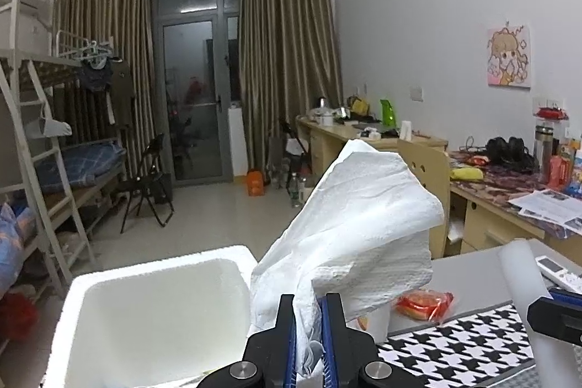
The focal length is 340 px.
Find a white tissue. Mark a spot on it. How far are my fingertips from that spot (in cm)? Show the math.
Where the fingertips would meet: pixel (308, 304), depth ≈ 13.1 cm
White tissue: pixel (356, 241), depth ≈ 13.7 cm
Forward = object depth − fingertip depth = 13.7 − 13.1 = 0.6 cm
Right of the fingertips ≈ 2.0 cm
Down from the fingertips ≈ -2.4 cm
Total distance = √(forward² + right² + down²) = √(0.6² + 2.0² + (-2.4)²) = 3.2 cm
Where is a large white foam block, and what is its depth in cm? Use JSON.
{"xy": [555, 356], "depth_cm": 13.2}
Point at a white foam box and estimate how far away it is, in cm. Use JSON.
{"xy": [160, 323], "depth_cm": 28.0}
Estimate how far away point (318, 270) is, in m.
0.127
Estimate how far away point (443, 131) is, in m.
1.982
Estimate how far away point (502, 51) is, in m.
1.331
